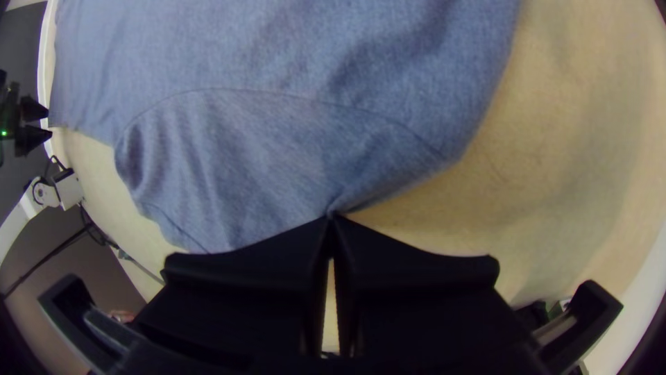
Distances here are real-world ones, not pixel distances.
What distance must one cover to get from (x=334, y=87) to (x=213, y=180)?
0.08 m

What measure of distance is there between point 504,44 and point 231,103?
0.12 meters

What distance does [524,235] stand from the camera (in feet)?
0.31

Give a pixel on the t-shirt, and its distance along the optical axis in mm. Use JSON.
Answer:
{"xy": [243, 160], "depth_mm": 114}

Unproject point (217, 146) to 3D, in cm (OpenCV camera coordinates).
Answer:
(-6.1, -0.7, 11.4)

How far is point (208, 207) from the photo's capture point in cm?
13.1

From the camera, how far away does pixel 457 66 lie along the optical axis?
76 mm

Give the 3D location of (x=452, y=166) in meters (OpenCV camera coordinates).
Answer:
(0.051, 0.003, 0.094)

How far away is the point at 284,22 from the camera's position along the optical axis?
8.9cm

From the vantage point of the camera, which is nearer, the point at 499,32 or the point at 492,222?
the point at 499,32

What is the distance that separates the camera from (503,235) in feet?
0.32

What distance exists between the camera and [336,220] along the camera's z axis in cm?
8.6

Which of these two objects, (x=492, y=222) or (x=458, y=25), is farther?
(x=492, y=222)

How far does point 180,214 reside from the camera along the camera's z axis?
14.4 centimetres

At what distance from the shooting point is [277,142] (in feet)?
0.34

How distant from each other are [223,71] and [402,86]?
8.4 cm

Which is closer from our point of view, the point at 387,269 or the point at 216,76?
the point at 387,269

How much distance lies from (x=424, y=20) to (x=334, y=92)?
47 mm
